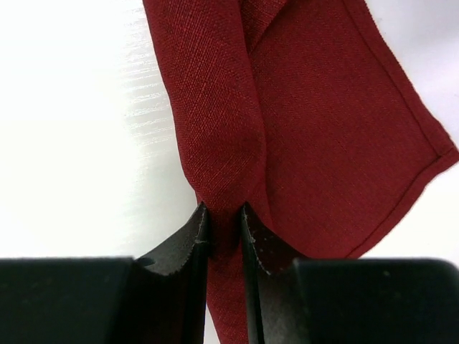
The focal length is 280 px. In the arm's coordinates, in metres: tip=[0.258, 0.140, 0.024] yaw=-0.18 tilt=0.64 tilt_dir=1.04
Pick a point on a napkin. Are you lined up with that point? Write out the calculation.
Napkin: at (323, 143)
Going straight down, the gripper lands at: (224, 211)
Gap right in the image: about 0.065 m
Gap up in the image: about 0.031 m
Image right, in the arm's axes = (cos(yaw), sin(yaw)) = (cos(-0.18), sin(-0.18)) = (0.984, -0.179)
Image up, in the arm's axes = (-sin(yaw), cos(yaw)) = (0.179, 0.984)
Move = gap right * image right + gap up * image up = 0.065 * (0.984, -0.179) + 0.031 * (0.179, 0.984) = (0.070, 0.019) m
Target = tip + move = (0.258, 0.140) + (0.070, 0.019) = (0.328, 0.159) m
Length of the move = sqrt(0.070^2 + 0.019^2) = 0.073 m
Lined up (within 0.02 m)? 0.073 >= 0.02, so no
